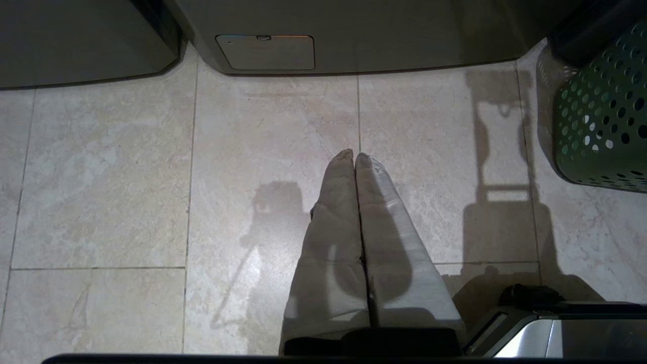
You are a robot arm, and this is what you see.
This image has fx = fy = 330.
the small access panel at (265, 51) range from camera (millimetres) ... 578
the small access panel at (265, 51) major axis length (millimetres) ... 159
